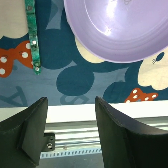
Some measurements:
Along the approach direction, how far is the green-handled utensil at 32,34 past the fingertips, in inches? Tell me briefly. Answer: 3.8 in ahead.
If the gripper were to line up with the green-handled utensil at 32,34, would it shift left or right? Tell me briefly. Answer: Left, I think.
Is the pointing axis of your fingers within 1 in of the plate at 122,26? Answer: no
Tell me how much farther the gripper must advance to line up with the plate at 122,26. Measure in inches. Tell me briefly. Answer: 4.8 in more.
